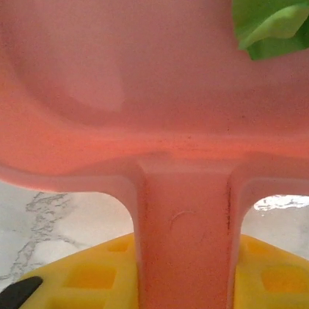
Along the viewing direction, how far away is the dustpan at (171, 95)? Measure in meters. 0.095
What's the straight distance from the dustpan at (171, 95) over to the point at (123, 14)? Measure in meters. 0.028
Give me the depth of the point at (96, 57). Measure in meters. 0.095
